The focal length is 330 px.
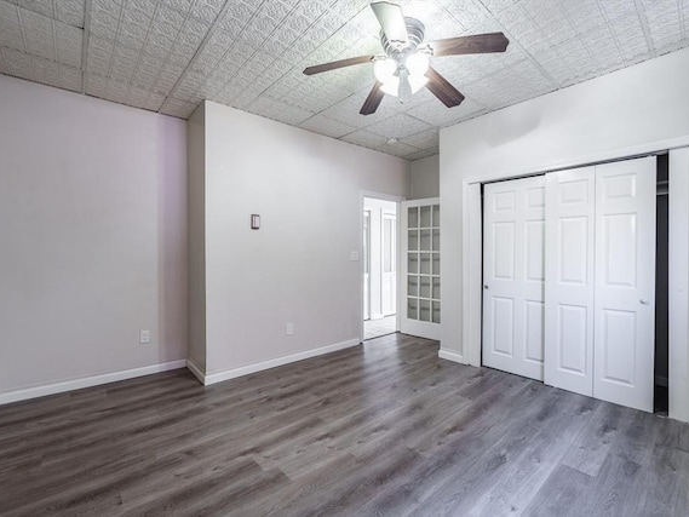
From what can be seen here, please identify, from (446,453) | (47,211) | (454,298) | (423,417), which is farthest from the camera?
(454,298)

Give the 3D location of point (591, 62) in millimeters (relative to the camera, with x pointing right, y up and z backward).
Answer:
(1906, 1509, -2478)

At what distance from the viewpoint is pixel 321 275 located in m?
4.15

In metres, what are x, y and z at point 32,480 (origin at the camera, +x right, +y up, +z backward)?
(-1.75, -1.25, -1.93)

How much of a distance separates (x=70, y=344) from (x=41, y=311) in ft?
1.22

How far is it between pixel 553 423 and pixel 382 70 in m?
2.76

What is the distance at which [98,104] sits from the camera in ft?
10.6

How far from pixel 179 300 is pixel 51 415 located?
1.37 meters

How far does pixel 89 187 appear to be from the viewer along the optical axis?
10.4 ft

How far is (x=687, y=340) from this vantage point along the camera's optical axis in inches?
90.3

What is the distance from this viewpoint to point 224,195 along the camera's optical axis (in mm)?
3359

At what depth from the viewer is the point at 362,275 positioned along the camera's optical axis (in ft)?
15.0

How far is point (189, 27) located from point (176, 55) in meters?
0.39

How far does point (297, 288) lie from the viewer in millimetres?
3921

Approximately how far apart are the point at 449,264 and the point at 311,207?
1779mm

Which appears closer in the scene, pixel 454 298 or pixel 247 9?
pixel 247 9

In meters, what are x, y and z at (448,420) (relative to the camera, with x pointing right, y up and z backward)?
(0.79, -1.22, -2.47)

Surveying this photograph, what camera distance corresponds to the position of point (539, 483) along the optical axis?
5.87 feet

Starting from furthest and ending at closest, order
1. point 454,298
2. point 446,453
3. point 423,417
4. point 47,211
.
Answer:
point 454,298
point 47,211
point 423,417
point 446,453

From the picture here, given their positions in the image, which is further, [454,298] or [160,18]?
[454,298]

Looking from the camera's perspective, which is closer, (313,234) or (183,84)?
(183,84)

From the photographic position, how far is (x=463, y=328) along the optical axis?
3.67 metres

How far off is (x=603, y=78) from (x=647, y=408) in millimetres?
2670
